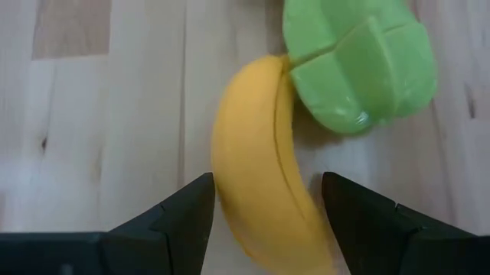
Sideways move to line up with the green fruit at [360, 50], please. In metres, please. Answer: Roughly 0.030 metres to the right for the green fruit at [360, 50].
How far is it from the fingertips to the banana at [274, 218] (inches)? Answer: Looks like 0.9 inches.
